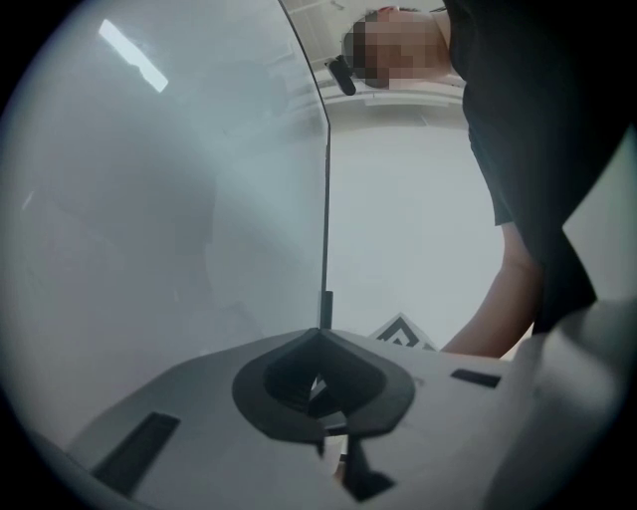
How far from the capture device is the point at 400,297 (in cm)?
74.1

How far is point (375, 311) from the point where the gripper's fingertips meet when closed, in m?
0.76

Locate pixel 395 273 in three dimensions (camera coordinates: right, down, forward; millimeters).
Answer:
(430, 103, 782)

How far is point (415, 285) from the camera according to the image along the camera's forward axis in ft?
2.41

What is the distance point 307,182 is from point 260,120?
13.3cm

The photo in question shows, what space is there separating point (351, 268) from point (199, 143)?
2.777ft

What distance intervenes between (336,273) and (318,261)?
60.3 centimetres

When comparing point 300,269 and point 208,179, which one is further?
point 300,269

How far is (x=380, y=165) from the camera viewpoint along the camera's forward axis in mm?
1000

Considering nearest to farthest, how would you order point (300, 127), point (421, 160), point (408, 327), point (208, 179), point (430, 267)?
point (208, 179), point (408, 327), point (300, 127), point (430, 267), point (421, 160)

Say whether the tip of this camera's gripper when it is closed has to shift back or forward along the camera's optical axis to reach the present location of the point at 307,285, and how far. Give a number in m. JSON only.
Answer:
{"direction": "forward", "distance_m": 0.128}

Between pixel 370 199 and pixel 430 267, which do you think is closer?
pixel 430 267

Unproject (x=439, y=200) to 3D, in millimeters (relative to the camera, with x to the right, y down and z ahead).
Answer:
(804, -363, 809)

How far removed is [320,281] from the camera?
11.53 inches

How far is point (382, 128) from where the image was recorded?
3.654ft

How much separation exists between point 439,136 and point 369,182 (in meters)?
0.93

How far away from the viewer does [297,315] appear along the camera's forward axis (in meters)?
0.20

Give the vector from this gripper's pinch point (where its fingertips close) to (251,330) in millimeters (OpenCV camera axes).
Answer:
(-69, 15, 12)

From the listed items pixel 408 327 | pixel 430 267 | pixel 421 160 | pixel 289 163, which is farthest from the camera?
pixel 421 160

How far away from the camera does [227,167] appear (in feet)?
0.33

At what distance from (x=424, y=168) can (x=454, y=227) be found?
502mm

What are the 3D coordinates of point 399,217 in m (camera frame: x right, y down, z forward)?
(0.507, -0.235, 0.859)

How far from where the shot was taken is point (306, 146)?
24.9cm

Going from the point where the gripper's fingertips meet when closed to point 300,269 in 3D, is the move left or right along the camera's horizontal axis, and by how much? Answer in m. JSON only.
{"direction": "left", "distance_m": 0.035}

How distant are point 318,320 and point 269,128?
0.31 metres

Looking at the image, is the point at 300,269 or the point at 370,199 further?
the point at 370,199

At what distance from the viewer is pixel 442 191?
816 millimetres
